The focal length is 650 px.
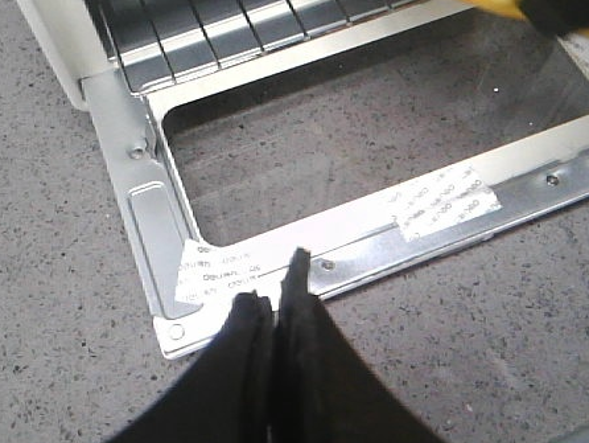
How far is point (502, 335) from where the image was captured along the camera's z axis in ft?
1.047

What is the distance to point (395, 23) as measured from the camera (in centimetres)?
36.4

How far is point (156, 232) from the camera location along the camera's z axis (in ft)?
1.018

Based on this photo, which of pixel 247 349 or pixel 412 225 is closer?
pixel 247 349

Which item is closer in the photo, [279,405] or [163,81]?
[279,405]

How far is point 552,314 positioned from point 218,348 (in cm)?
26.3

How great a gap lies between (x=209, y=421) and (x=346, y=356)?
0.093 feet

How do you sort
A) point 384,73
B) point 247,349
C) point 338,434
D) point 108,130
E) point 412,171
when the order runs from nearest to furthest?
point 338,434, point 247,349, point 108,130, point 412,171, point 384,73

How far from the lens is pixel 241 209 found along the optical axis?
0.356 meters

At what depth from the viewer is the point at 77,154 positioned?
0.376m

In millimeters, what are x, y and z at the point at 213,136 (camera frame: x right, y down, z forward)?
(-48, -50, 378)

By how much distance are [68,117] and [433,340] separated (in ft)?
0.811

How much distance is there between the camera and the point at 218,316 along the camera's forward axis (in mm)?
293

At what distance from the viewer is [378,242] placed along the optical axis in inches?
12.06

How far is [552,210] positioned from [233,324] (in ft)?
0.807

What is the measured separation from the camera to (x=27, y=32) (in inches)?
16.60

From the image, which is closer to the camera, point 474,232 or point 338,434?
point 338,434

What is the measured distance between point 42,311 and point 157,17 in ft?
0.566

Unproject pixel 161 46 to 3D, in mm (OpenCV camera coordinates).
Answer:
(-74, -97, 356)

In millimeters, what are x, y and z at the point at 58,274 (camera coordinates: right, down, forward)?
(-124, 28, 341)

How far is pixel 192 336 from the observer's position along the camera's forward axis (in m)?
0.289

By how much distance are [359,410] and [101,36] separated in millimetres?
324

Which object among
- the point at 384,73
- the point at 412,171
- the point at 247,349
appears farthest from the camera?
the point at 384,73
